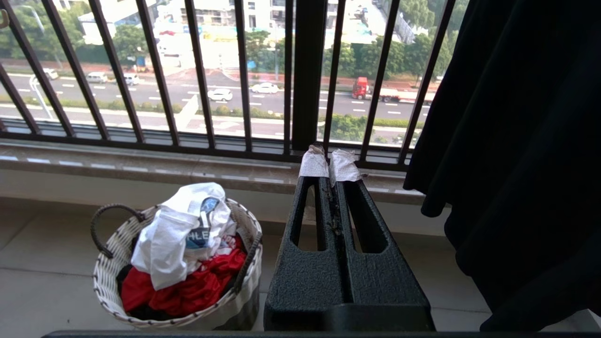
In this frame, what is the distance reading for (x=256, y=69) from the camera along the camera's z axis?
90.7 centimetres

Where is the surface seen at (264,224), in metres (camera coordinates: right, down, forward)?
(-0.141, 0.195, 1.115)

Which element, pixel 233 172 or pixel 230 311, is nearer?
pixel 230 311

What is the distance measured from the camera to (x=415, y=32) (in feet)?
2.554

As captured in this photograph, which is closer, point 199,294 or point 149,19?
point 199,294

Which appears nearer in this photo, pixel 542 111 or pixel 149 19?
pixel 542 111

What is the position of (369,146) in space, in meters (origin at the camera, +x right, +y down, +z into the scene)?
(0.224, -0.084, 1.030)

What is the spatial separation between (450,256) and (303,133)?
2.270ft

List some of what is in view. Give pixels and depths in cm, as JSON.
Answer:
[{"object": "garment", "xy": [178, 229], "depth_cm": 60.5}, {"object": "laundry basket", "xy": [108, 300], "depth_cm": 65.1}]

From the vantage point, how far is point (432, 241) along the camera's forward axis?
3.696 ft

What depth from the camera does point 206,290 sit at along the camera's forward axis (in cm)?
62.1

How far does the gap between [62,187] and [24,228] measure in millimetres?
230

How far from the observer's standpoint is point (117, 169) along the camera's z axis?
1.024 metres

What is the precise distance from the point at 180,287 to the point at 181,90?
613 mm

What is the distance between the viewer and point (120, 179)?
1062 mm

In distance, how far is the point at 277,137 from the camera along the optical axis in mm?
1073

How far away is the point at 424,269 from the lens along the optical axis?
1.059 m

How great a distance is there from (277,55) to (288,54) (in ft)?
0.139
